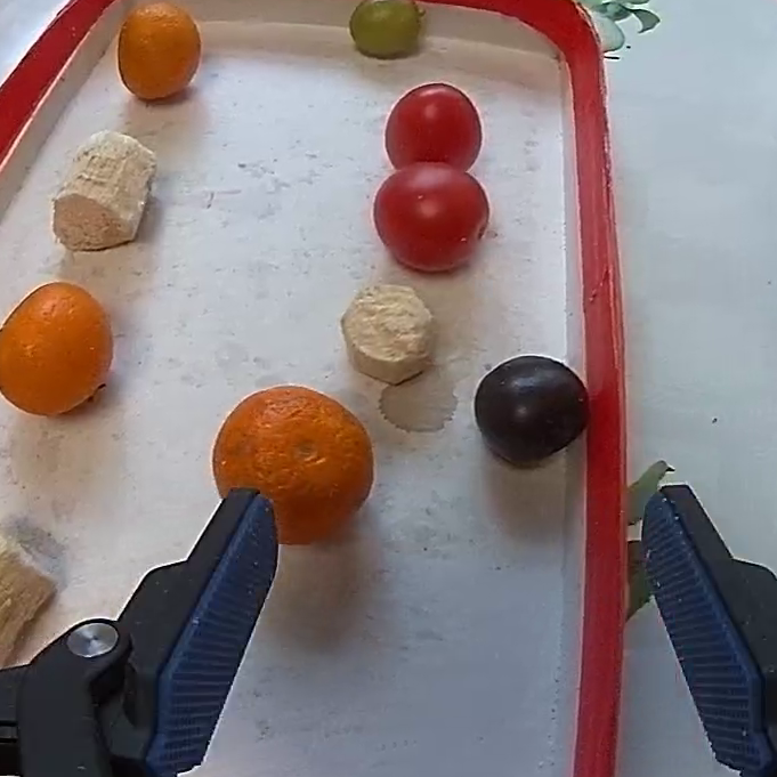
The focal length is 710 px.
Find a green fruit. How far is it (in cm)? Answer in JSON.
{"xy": [388, 23], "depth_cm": 25.3}
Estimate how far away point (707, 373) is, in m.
0.205
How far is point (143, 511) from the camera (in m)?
0.160
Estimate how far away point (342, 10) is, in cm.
26.8
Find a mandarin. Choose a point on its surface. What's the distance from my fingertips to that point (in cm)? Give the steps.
Where the fingertips would meet: pixel (456, 499), depth ≈ 13.1 cm
Mandarin: pixel (293, 445), depth ≈ 14.4 cm
Forward = object depth - fingertip depth = 14.4 - 13.1 = 1.3 cm
Right of the fingertips ≈ -3.4 cm
Down from the fingertips ≈ -0.8 cm
Distance = √(forward² + right² + down²) = √(1.3² + (-3.4)² + (-0.8)²) = 3.7 cm
